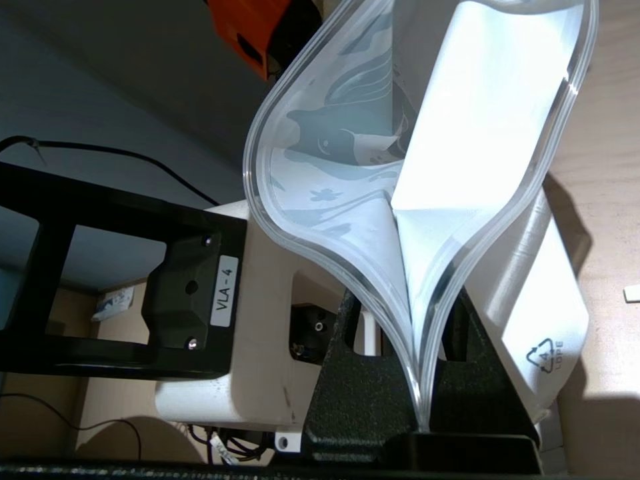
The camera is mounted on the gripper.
Prompt: In this picture, how far from the camera is the surface at (x=73, y=107)? Roughly is fine. Say it as you would aloud.
Response: eighty-nine centimetres

Prompt: Find out if the surface at (x=69, y=22) is farther than 30 centimetres from the camera
Answer yes or no.
Response: yes

Prompt: For the log: distance between the surface at (x=564, y=426) and the surface at (x=174, y=280)? Roughly is fine. Say it as you would aloud.
Response: twenty-five centimetres

Prompt: Compute the depth of the surface at (x=137, y=129) in camera coordinates. Roughly is fine. Say it as you would aloud.
Response: ninety-five centimetres

Prompt: How far apart are the surface at (x=73, y=107) and the surface at (x=93, y=424) in real space, point to point? Roughly is fine. Say it as you would aloud.
Response: one hundred twenty-seven centimetres

Prompt: How far does the surface at (x=93, y=424) lie from the point of view of this shot? Roughly is fine. Say it as you would aloud.
Response: one hundred sixty-seven centimetres

Prompt: Distance, the surface at (x=5, y=264) to the surface at (x=69, y=22)? Roughly is fine. Say it as you would aloud.
Response: one hundred twenty centimetres

